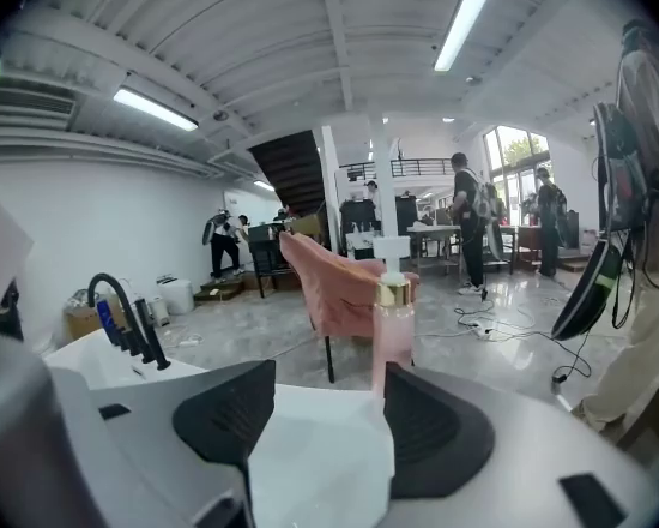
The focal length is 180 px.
Report the point-to-point distance between the pink chair located at (331, 286) and the point at (274, 277). Use metres. Number only. Answer: 2.52
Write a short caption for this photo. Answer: Gripper's view of a busy workspace
Of the bottle located at (393, 322) and the pink chair located at (331, 286), which has the smaller depth? Answer: bottle
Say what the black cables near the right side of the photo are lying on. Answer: The black cables are lying on the shiny grey floor.
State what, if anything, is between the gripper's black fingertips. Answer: A pink pump bottle with a gold collar appears between the fingertips, though it's not clear whether they are touching it.
